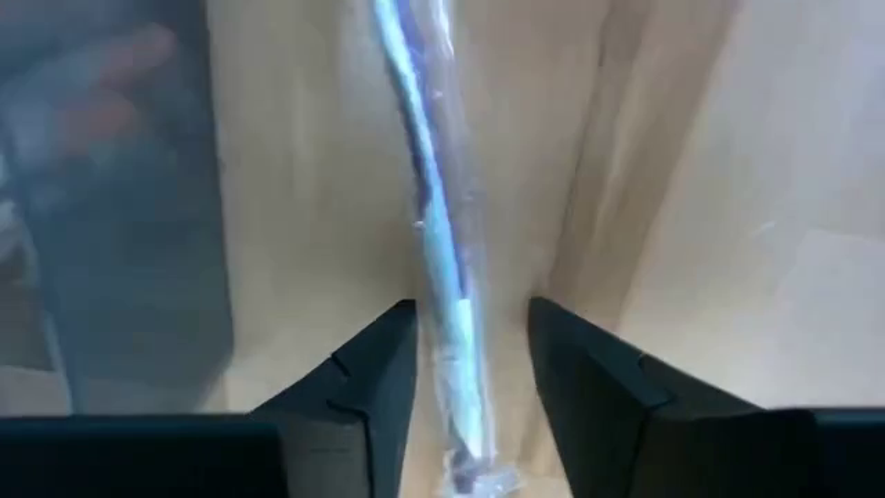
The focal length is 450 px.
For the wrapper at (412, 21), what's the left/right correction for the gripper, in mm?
Just about 16 mm to the left.
